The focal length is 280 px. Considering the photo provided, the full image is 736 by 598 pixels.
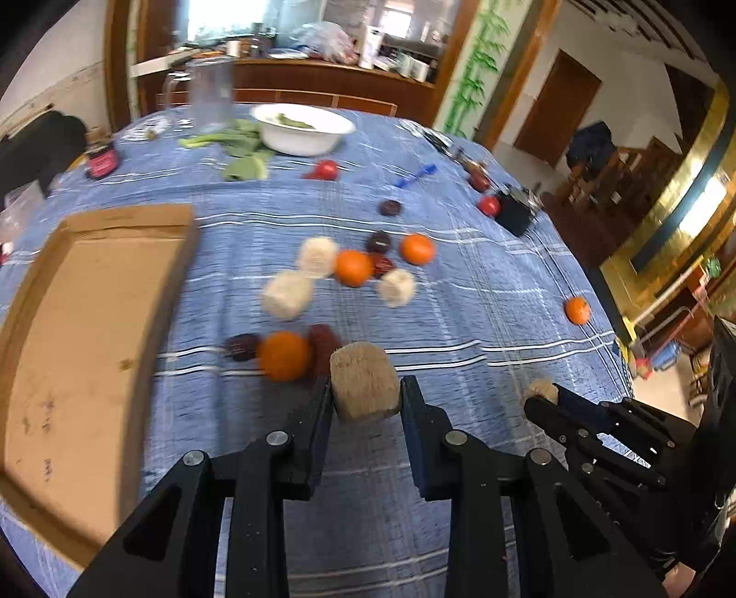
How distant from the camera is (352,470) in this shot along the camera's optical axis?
6.29 inches

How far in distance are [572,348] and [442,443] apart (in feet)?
0.92

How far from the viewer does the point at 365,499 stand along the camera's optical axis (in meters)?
0.15

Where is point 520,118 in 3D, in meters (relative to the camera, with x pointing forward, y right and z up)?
(3.089, 2.320, 2.897)

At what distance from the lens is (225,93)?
306 millimetres

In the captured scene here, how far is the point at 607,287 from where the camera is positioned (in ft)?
5.27

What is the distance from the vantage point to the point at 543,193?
8.168ft

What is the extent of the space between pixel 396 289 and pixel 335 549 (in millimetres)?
196

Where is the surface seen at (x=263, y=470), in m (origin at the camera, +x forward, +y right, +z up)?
(0.064, -0.028, -0.044)

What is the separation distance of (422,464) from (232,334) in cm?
17.0

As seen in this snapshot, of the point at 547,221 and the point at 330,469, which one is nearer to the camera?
the point at 330,469

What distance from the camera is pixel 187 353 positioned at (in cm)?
17.5

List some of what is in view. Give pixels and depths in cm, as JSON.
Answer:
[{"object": "tan fuzzy block", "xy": [364, 388], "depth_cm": 10.6}, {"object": "blue checked cloth", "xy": [483, 295], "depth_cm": 27.9}, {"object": "blue pen", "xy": [415, 175], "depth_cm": 39.2}, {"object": "orange", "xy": [284, 355], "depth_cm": 16.9}, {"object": "red tomato", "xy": [325, 169], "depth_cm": 32.0}, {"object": "dark red fruit", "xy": [324, 343], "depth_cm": 18.4}]

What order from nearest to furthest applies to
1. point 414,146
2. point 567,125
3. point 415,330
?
point 415,330, point 414,146, point 567,125

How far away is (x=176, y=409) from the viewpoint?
0.495 feet

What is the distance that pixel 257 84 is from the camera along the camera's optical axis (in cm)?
67.5

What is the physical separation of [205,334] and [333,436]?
11.9 centimetres
